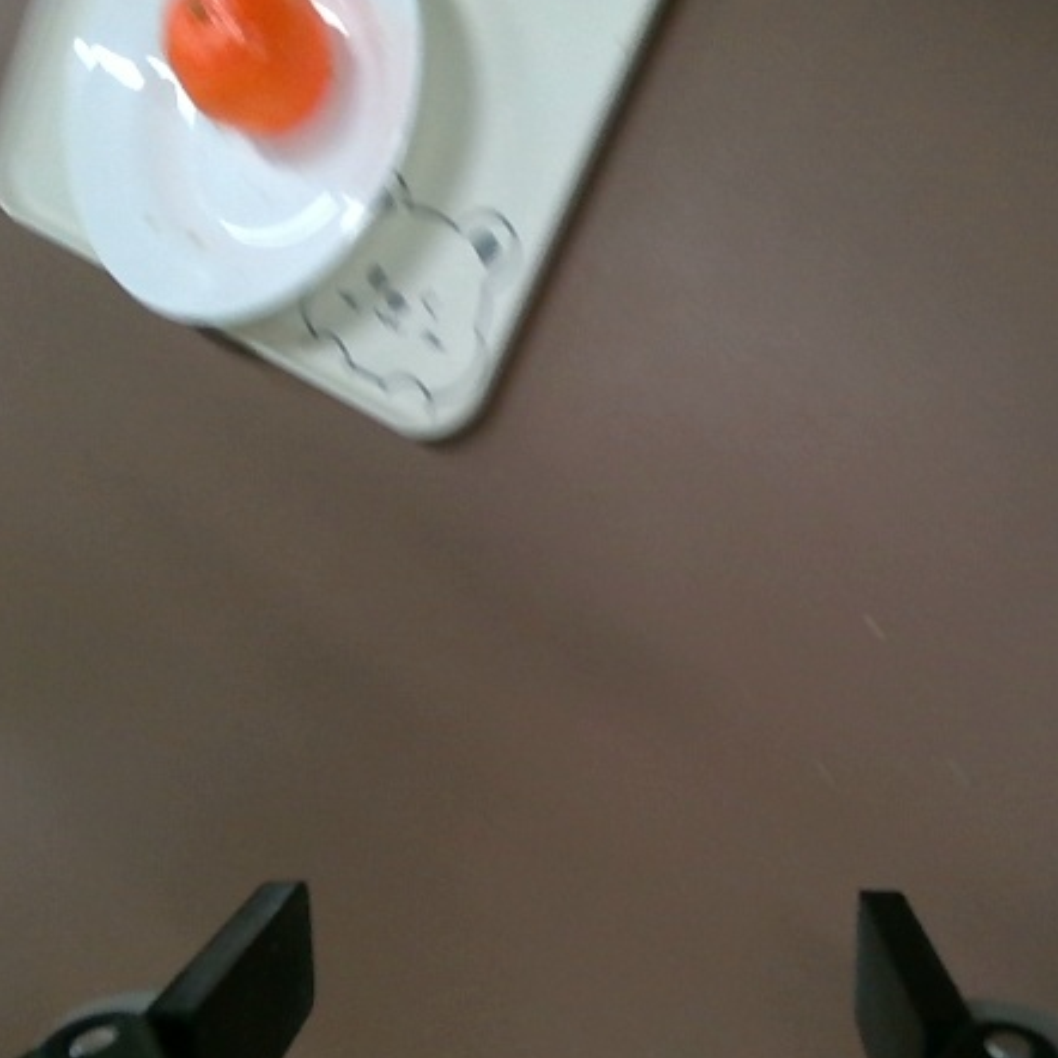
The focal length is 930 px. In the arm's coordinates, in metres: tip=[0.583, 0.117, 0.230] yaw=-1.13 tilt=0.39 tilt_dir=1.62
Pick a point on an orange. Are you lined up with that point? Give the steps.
Orange: pixel (250, 56)
Where the gripper would land: (823, 731)
Offset right in the picture ≈ -0.249 m
Offset up in the picture ≈ 0.310 m
Picture right, in the arm's axes = (cos(yaw), sin(yaw)) = (cos(-1.13), sin(-1.13)) = (0.427, -0.904)
Picture up, in the arm's axes = (-sin(yaw), cos(yaw)) = (0.904, 0.427)
Move = offset right × picture right + offset up × picture up = -0.249 × (0.427, -0.904) + 0.310 × (0.904, 0.427) = (0.174, 0.357) m
Target = tip + move = (0.583, 0.117) + (0.174, 0.357) = (0.757, 0.474) m
Distance to move = √(0.174² + 0.357²) = 0.397 m
Lined up (within 0.02 m)? 0.397 ≥ 0.02, so no
